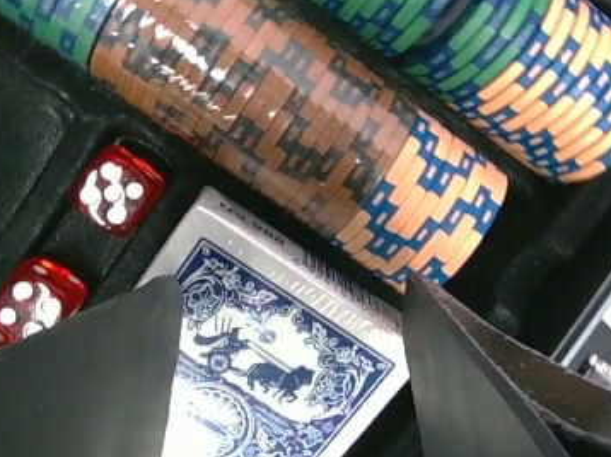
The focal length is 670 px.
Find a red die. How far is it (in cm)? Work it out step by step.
Position in the image: (118, 188)
Edges: (93, 222), (142, 158)
Span in pixels = sqrt((142 - 93)**2 + (222 - 158)**2) = 81 px
Physical span ~ 2.0 cm
Distance = focal length * physical span / span in pixels = 670 * 2.0 / 81 = 16.5 cm
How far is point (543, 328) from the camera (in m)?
0.158
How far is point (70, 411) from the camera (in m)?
0.081
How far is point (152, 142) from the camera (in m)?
0.162
